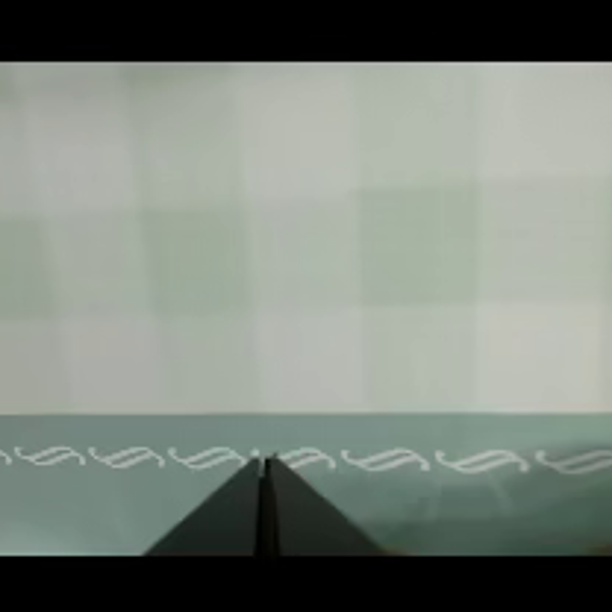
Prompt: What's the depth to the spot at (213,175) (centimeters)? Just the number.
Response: 24.8

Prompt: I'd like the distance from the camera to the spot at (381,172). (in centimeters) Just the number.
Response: 24.0

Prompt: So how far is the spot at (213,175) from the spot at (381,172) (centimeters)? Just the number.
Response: 6.0

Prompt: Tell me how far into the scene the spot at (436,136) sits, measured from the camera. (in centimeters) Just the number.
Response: 23.4

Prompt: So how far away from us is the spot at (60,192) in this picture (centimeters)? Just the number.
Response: 25.8

